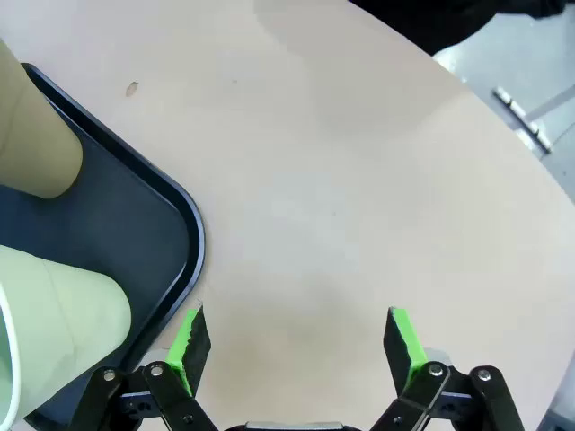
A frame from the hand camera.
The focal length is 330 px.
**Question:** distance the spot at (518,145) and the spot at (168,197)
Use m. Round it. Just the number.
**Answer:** 0.38

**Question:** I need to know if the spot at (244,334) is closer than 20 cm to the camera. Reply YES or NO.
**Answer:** NO

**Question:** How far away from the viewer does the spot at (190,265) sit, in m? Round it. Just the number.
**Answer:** 0.24

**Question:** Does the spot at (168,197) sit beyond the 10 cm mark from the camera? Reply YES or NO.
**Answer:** YES

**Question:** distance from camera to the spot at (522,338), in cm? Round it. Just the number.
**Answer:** 27

